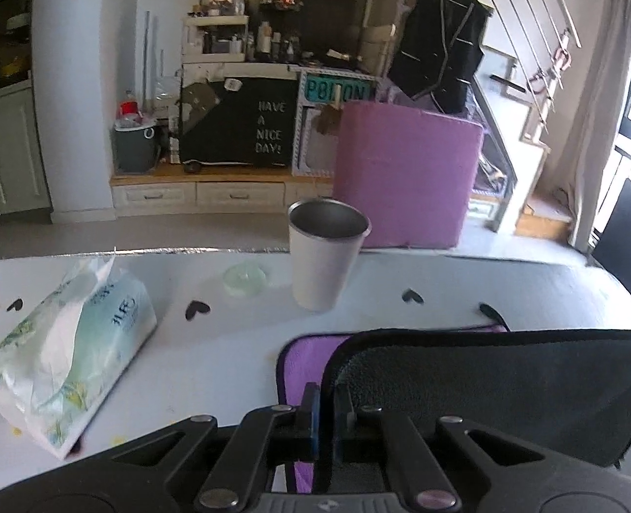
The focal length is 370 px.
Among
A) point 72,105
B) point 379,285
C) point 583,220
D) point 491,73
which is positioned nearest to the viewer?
point 379,285

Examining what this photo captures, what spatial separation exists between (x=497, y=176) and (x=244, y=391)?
2.279m

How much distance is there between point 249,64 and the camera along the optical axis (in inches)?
65.12

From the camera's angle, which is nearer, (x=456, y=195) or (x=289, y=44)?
(x=289, y=44)

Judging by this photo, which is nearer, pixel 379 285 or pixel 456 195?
pixel 379 285

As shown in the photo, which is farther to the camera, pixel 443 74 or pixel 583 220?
pixel 583 220

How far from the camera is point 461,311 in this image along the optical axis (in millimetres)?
436

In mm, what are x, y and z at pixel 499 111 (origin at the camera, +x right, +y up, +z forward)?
(1052, 883, 1838)

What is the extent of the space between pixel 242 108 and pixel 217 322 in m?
1.666

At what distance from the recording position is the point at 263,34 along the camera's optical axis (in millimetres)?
1608

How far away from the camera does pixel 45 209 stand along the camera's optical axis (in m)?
1.808

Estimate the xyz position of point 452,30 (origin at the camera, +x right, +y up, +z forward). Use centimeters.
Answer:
(66.2, 116.4, 150.4)

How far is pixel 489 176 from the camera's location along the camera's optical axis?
212.1cm

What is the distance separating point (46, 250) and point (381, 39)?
6.895ft

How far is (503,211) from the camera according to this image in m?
2.272

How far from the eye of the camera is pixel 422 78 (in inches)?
64.91

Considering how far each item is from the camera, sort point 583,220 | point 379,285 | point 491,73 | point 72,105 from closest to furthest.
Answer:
point 379,285
point 72,105
point 491,73
point 583,220

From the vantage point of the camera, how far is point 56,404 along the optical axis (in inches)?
8.23

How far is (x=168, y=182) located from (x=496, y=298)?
1.803m

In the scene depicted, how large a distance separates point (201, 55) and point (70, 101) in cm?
73.1

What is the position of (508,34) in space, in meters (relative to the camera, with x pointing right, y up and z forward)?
(1.039, 1.284, 1.561)

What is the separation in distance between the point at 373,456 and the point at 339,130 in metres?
1.865

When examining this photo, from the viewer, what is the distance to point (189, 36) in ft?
5.200
